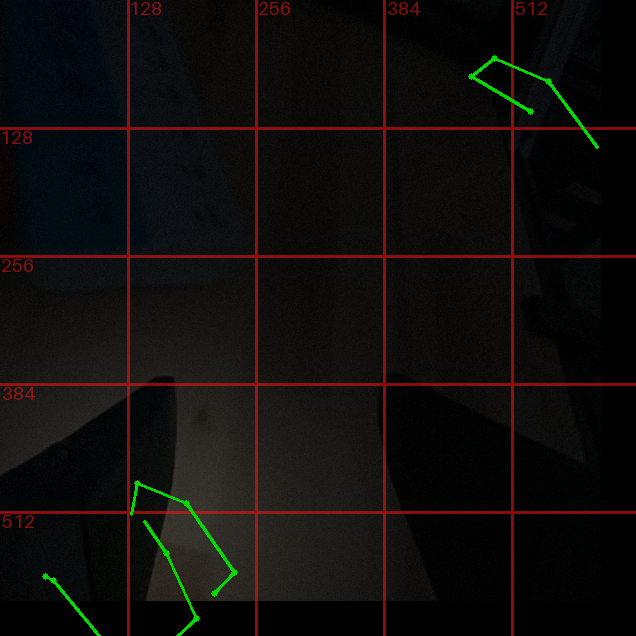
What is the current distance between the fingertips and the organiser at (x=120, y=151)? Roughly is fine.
around 17 centimetres
